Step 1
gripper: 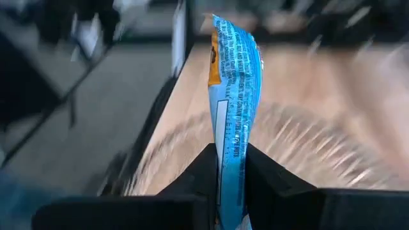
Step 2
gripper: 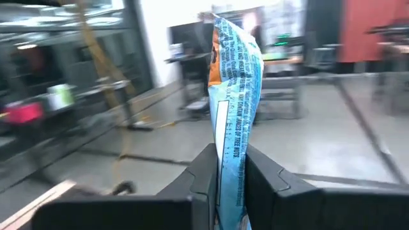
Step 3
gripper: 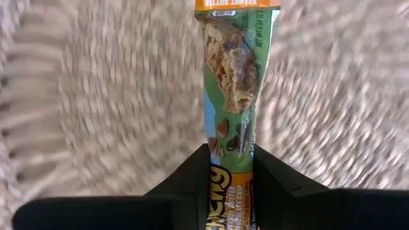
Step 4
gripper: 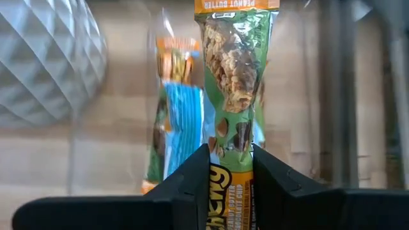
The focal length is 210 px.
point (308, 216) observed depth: 49 mm.
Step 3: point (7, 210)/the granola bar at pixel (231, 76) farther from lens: Point (7, 210).
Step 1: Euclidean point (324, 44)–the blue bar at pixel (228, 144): 527 mm.
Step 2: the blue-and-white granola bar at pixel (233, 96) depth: 89 mm.
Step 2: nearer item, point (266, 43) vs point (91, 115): Point (266, 43).
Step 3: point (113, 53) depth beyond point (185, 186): 78 mm.
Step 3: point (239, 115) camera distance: 79 mm.
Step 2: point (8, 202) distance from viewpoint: 2119 mm.
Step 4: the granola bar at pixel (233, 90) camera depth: 82 mm.
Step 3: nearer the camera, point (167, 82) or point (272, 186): Point (272, 186).
